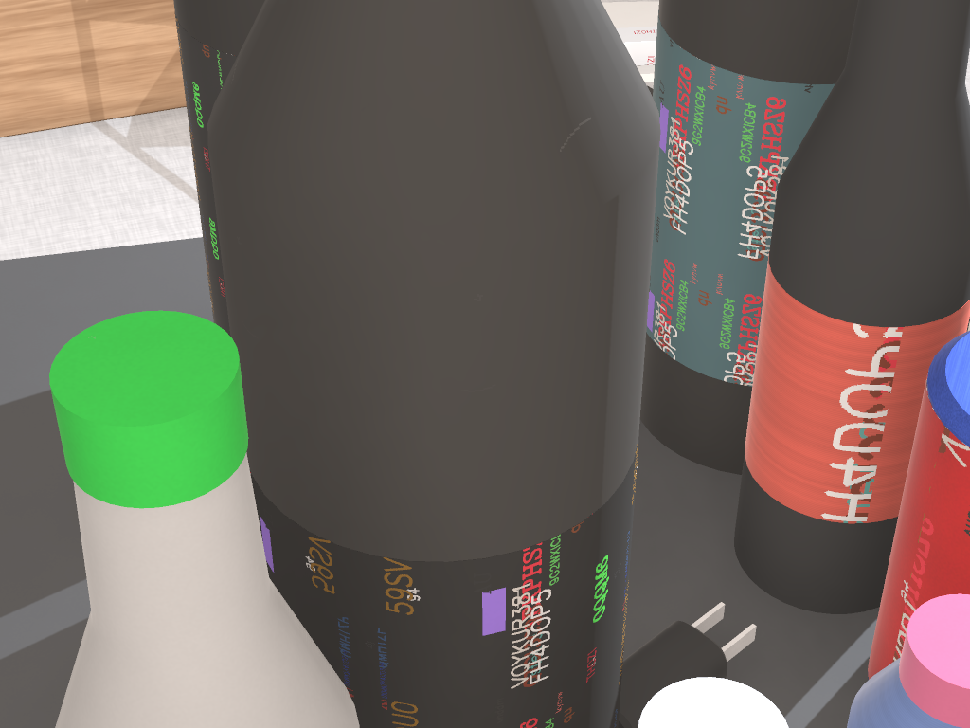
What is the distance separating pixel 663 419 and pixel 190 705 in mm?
331

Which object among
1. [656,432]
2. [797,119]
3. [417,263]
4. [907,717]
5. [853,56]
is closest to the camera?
[417,263]

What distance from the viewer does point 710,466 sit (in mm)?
598

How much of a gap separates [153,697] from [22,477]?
32.0cm

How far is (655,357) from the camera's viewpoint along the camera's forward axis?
1.945 feet

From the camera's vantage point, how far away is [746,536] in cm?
54.9

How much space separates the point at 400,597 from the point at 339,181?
0.10 m

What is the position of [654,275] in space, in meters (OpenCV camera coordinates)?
(0.058, -0.030, 0.576)

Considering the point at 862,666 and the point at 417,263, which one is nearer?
the point at 417,263

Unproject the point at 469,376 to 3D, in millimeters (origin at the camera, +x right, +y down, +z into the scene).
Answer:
(-3, 2, 314)

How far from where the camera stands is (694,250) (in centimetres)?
55.0

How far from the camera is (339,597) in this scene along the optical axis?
356 millimetres

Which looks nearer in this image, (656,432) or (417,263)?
(417,263)

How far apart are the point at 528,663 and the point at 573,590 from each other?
20mm

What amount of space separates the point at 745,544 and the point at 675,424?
6.2 centimetres

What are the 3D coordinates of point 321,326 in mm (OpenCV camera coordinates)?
(-30, -7, 312)

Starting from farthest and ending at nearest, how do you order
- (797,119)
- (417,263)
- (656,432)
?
1. (656,432)
2. (797,119)
3. (417,263)

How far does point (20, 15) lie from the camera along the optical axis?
244.9cm

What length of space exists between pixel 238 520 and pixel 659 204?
30.4 cm

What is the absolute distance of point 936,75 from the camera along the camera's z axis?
0.44 metres

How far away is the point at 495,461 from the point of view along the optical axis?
32.8 centimetres

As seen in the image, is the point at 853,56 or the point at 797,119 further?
the point at 797,119

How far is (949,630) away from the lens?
0.39 metres
